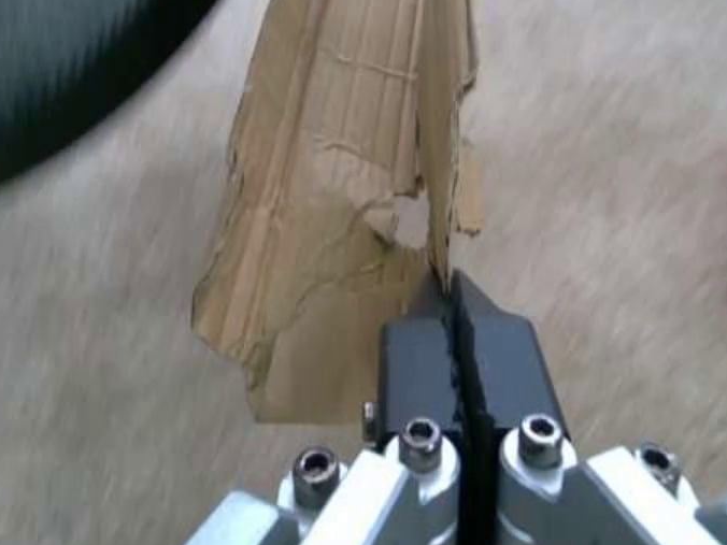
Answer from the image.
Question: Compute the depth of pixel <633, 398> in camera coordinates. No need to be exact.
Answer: 24 centimeters

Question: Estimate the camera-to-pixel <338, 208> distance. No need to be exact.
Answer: 14 centimeters

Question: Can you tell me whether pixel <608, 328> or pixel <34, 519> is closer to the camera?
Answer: pixel <34, 519>

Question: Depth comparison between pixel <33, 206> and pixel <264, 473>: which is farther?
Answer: pixel <33, 206>

